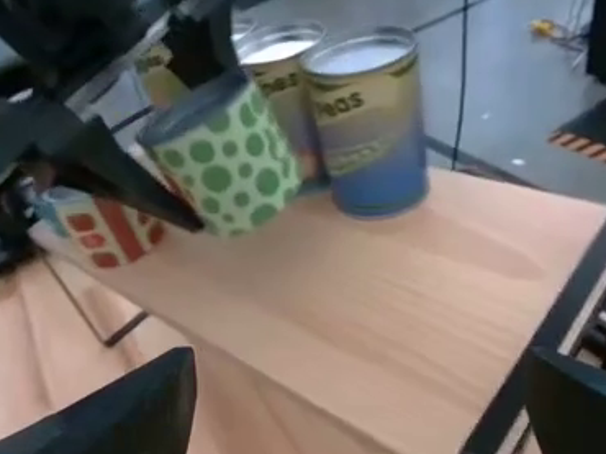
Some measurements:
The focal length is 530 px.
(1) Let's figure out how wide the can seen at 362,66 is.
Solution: 6.1 centimeters
